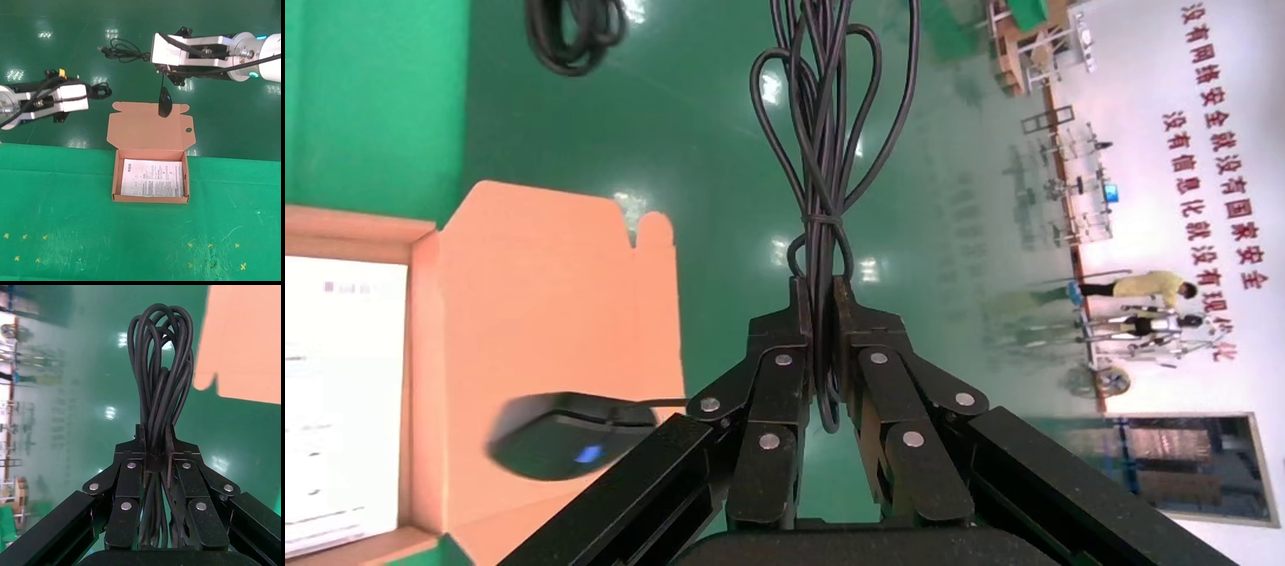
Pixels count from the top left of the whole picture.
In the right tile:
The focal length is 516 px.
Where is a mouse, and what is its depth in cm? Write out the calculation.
Pixel: (562, 437)
Opposite edges: (586, 394), (586, 474)
Size in the image = 474 − 394 = 80 px
Physical size ≈ 7.2 cm
Distance = focal length × physical size / size in the image = 516 × 7.2 / 80 = 46.4 cm
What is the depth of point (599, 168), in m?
0.59
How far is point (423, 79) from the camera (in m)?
0.45
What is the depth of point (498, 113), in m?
0.51
